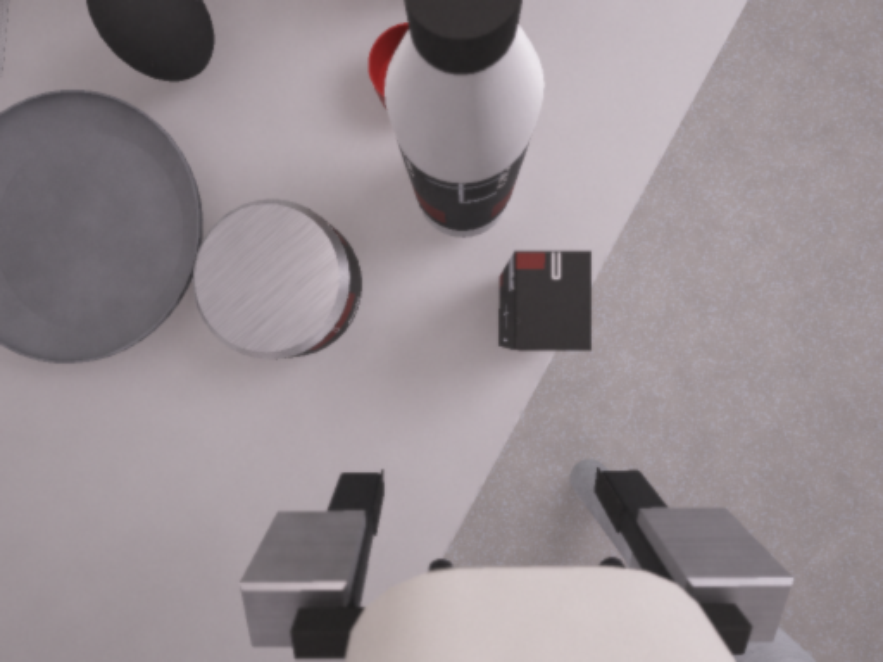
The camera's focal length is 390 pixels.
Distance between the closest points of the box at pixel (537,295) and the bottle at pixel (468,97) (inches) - 1 inch
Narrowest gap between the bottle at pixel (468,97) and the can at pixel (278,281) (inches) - 2 inches
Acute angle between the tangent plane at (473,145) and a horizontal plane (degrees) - 62°
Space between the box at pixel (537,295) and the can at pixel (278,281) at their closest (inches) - 3 inches
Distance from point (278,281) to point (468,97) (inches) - 5 inches
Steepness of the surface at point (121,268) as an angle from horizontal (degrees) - 0°
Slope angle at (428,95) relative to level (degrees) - 62°
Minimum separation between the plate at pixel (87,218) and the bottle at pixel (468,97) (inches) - 5 inches
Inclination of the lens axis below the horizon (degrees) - 87°
